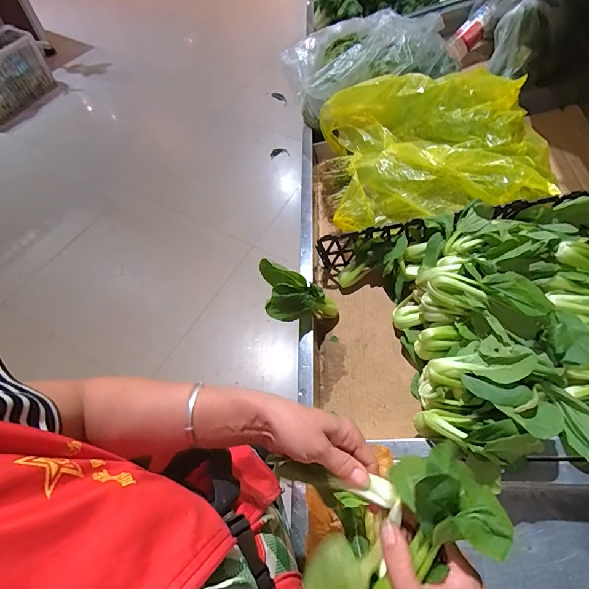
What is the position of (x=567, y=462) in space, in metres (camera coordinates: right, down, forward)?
(0.340, 0.209, 0.441)

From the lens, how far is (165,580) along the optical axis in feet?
0.64

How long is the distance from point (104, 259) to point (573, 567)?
1762 millimetres

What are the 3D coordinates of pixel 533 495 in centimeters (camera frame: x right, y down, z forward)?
(32.6, 27.4, 48.1)

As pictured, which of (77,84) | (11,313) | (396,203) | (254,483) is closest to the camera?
(254,483)

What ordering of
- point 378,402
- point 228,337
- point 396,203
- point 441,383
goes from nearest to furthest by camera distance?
point 441,383 < point 378,402 < point 396,203 < point 228,337

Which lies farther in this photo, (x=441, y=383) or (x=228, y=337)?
(x=228, y=337)

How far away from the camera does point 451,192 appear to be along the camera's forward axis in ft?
2.09

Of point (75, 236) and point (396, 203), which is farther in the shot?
point (75, 236)

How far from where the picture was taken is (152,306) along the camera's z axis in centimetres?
152.8

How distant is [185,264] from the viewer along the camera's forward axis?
65.13 inches

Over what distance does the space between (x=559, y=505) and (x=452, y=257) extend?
36.8 cm

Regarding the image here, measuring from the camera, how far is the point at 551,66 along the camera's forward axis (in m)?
0.79

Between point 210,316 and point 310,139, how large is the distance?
2.852ft

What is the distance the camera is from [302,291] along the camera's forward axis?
0.62 meters

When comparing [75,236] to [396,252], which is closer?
[396,252]

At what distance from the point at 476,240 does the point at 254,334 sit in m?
1.03

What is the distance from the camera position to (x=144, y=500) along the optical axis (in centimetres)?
22.5

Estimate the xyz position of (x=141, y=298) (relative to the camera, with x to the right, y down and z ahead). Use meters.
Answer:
(-0.672, 0.018, 1.554)

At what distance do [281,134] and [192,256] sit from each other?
82.7 centimetres

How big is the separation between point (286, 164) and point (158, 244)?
2.527 feet

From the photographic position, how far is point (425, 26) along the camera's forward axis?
0.78m

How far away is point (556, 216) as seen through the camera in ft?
1.84
